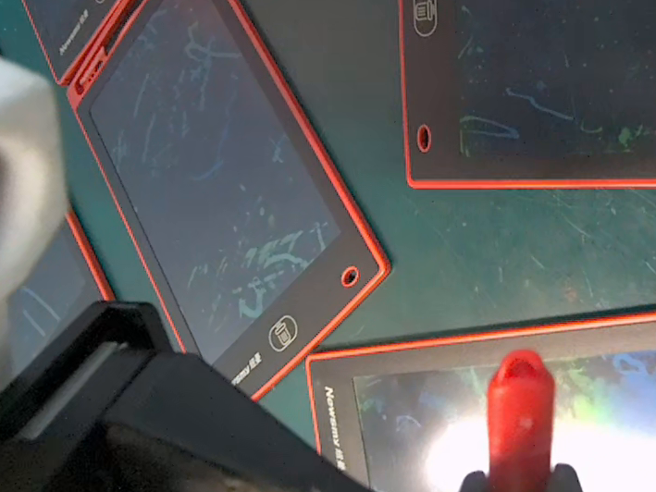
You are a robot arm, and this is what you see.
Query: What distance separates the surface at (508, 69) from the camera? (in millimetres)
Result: Approx. 243 millimetres.
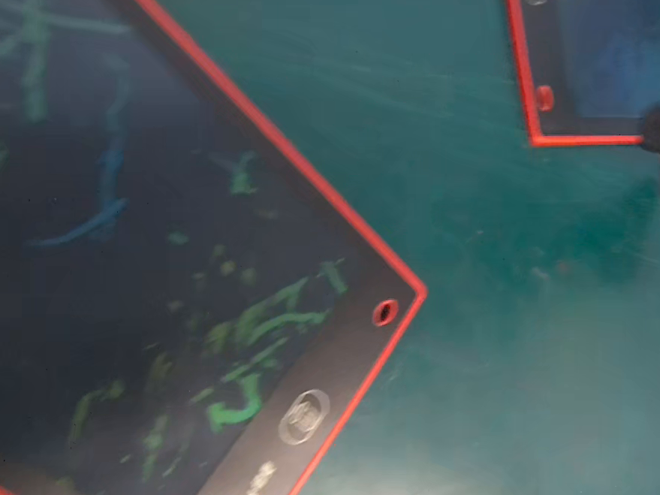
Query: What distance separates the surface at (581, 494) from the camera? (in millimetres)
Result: Approx. 227 millimetres.
